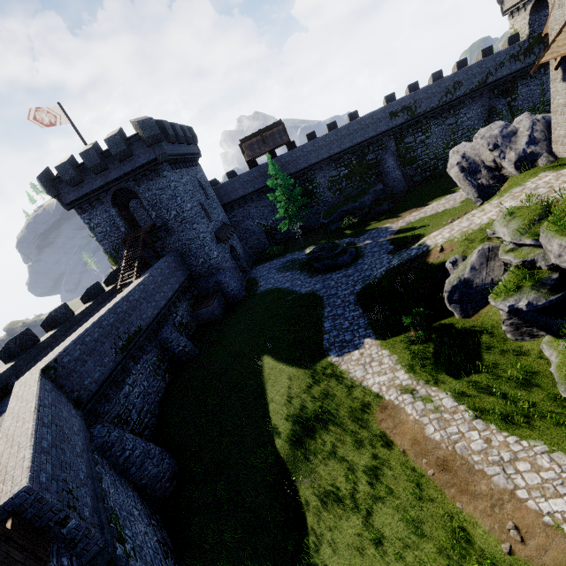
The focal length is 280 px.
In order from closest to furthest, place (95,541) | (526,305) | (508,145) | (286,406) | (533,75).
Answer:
(95,541) < (526,305) < (286,406) < (508,145) < (533,75)

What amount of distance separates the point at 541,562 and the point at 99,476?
12915 mm

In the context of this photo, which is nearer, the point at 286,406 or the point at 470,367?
the point at 470,367

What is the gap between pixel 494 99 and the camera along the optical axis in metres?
33.4

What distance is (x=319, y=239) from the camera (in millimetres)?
33562

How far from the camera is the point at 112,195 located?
992 inches

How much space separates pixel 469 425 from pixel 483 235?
373 inches

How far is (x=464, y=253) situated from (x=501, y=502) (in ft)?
35.6

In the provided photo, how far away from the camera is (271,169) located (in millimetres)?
29922

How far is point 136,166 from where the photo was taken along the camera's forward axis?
77.5ft

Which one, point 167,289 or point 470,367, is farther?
point 167,289

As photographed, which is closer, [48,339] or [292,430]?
[292,430]

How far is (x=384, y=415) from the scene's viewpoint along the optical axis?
11664mm

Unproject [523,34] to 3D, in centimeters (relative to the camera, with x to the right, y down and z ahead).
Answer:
(2914, -3010, 3434)

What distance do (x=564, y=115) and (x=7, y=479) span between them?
82.4ft

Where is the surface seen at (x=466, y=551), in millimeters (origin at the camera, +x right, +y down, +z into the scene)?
(5063, 7406, 7809)

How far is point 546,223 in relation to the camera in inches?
399

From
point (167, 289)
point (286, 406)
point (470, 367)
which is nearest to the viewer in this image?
point (470, 367)

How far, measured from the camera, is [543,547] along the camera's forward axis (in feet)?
22.5

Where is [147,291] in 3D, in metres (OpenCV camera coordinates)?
(-9.91, 0.61, 20.66)

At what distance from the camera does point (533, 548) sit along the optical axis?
7.00 meters

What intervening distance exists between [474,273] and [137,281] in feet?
68.3

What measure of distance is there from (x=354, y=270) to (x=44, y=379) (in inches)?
758
